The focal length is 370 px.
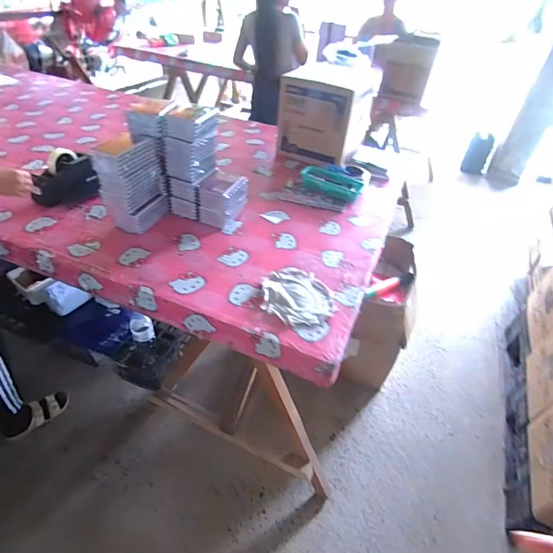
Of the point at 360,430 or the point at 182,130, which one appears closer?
the point at 182,130

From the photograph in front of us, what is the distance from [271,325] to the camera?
0.845m

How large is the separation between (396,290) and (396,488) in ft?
3.117

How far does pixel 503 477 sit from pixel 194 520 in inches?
51.70

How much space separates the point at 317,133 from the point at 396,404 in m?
1.344

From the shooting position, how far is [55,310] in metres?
1.561

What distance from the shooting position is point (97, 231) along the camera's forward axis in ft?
3.676

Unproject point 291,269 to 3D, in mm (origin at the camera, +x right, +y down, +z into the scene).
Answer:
(41, -20, 1007)

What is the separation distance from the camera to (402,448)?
1.674m

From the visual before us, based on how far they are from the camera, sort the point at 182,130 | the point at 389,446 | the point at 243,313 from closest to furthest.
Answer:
1. the point at 243,313
2. the point at 182,130
3. the point at 389,446

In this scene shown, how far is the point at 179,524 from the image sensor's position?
1.440 m

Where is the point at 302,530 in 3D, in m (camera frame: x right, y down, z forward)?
(0.096, 0.941, 1.372)

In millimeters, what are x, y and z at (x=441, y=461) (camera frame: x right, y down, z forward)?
(730, 820, 1642)

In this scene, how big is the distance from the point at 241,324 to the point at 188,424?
0.991 m

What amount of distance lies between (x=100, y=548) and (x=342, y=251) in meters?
1.364

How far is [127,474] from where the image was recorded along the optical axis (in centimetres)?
147.1

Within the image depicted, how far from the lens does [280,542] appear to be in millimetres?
1337

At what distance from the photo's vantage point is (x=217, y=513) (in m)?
1.470

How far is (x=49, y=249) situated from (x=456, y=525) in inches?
68.68

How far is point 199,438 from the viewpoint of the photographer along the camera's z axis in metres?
1.591

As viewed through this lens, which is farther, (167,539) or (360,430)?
(360,430)

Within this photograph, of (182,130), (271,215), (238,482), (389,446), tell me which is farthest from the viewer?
(389,446)
